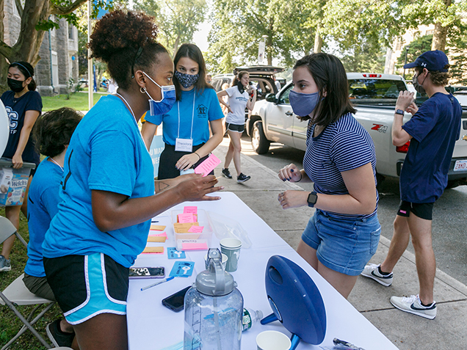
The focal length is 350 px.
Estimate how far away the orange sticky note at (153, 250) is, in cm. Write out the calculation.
Edge pixels: (143, 250), (164, 250)
True size across the view ≈ 11.6 cm
Size in pixels = 164 − 143 = 21 px
Distance = focal length × true size ÷ size in pixels = 350 × 11.6 ÷ 21 = 193.3 cm
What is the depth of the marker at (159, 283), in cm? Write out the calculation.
Edge pixels: (140, 290), (174, 276)
True size across the view ≈ 17.2 cm
Size in pixels = √((174 − 140)² + (290 − 276)²) = 37 px
Distance = focal length × true size ÷ size in pixels = 350 × 17.2 ÷ 37 = 162.7 cm
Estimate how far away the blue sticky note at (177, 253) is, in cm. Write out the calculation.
Edge pixels: (167, 253), (185, 253)
True size across the view ≈ 9.8 cm
Size in pixels = 185 − 167 = 18 px
Distance = focal length × true size ÷ size in pixels = 350 × 9.8 ÷ 18 = 190.6 cm
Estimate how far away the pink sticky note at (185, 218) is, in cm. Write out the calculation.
Edge pixels: (177, 218), (196, 217)
True size across the view ≈ 12.1 cm
Size in pixels = √((196 − 177)² + (218 − 217)²) = 19 px
Distance = focal length × true size ÷ size in pixels = 350 × 12.1 ÷ 19 = 222.9 cm
